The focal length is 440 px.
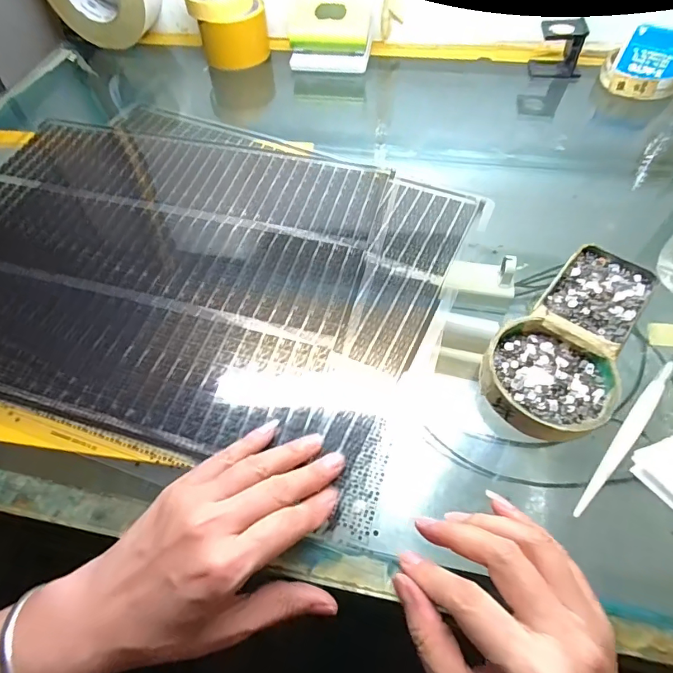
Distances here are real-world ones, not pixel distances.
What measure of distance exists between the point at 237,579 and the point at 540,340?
0.252 m

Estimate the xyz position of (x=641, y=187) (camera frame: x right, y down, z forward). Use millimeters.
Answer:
(459, -226, 676)

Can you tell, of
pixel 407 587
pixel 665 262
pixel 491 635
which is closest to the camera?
pixel 491 635

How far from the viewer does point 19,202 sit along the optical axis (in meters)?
0.428

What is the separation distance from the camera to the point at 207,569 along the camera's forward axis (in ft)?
0.682

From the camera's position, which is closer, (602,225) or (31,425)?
(31,425)

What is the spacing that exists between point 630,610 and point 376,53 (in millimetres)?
639

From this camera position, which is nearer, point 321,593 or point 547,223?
point 321,593

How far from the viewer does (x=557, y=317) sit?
0.316 meters

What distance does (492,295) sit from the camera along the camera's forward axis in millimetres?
526

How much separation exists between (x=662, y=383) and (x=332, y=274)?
24.5cm

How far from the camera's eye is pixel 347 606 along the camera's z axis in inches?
17.32

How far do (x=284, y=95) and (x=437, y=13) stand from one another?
0.757ft

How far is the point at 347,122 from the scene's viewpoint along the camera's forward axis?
2.215 ft

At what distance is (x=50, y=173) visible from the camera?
0.448 m

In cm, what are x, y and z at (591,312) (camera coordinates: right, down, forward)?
(18.9, -1.8, 33.3)

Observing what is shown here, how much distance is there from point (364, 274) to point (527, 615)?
250mm

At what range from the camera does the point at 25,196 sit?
16.92 inches

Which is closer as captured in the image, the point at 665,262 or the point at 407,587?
the point at 407,587

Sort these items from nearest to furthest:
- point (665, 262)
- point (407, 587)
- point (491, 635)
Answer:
1. point (491, 635)
2. point (407, 587)
3. point (665, 262)

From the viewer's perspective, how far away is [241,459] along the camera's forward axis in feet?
0.851

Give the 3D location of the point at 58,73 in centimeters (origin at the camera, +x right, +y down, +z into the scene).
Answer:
(-40.7, -38.5, 61.0)

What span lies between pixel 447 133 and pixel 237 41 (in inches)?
13.76
